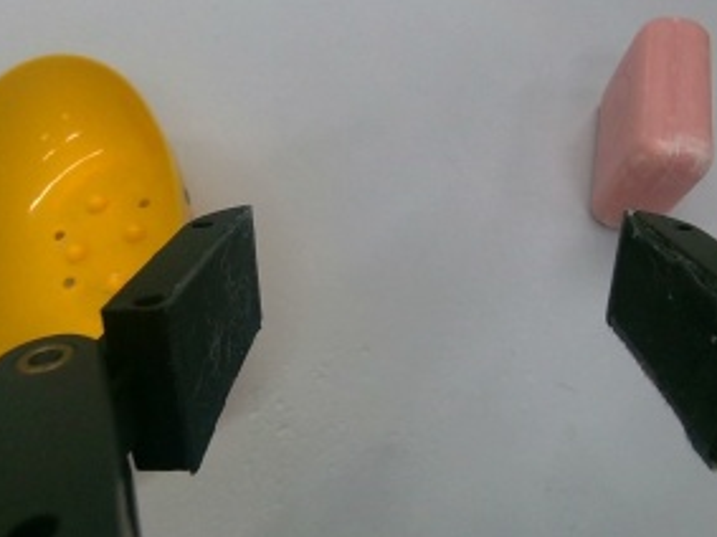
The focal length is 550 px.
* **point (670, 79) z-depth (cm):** 19.9
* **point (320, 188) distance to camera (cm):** 24.4
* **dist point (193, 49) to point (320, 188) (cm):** 10.6
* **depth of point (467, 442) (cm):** 19.7
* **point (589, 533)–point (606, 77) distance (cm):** 21.2
